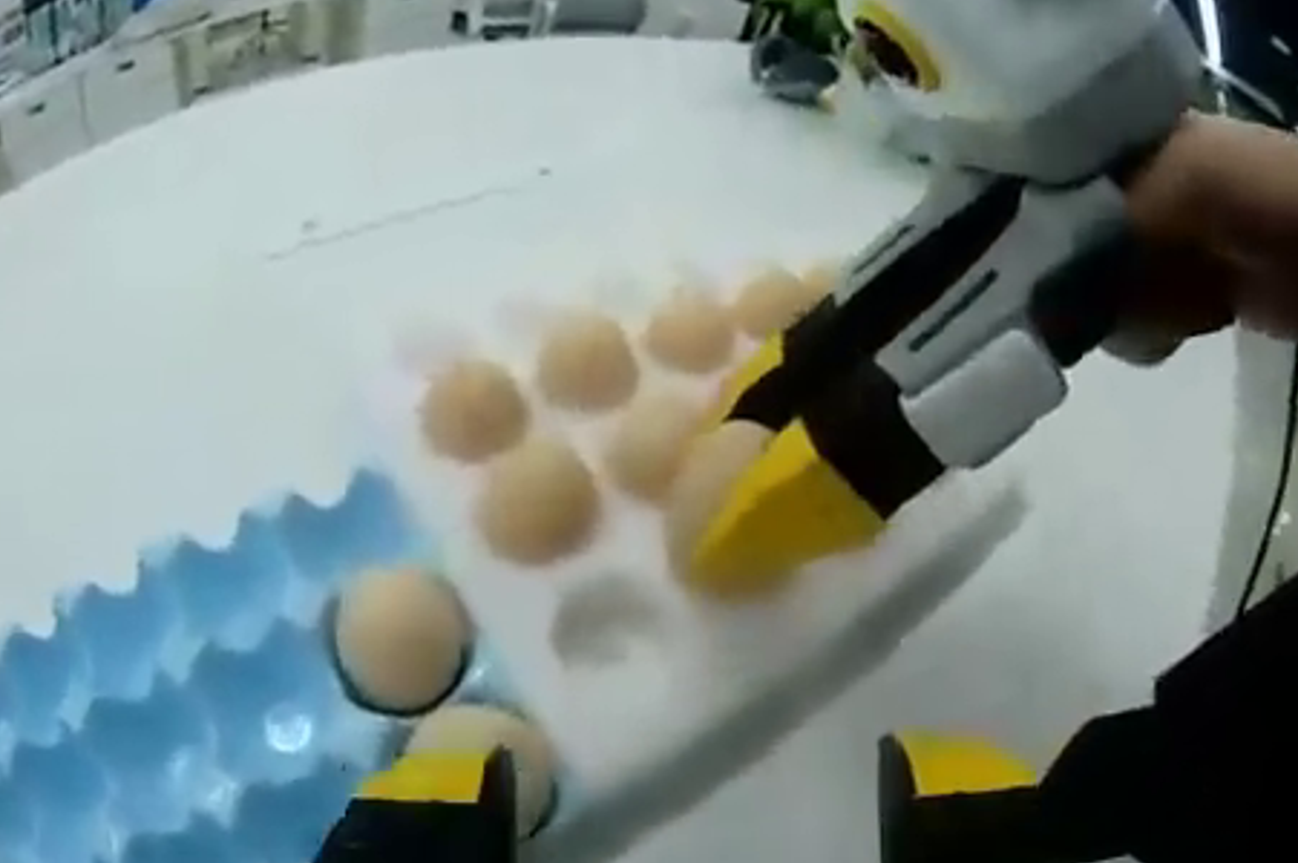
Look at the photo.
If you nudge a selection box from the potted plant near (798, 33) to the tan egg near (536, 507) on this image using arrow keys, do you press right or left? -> left
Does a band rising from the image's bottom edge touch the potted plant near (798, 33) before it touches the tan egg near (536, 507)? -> no
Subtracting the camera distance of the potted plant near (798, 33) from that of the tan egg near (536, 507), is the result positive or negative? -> negative
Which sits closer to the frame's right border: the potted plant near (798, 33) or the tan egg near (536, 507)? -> the potted plant
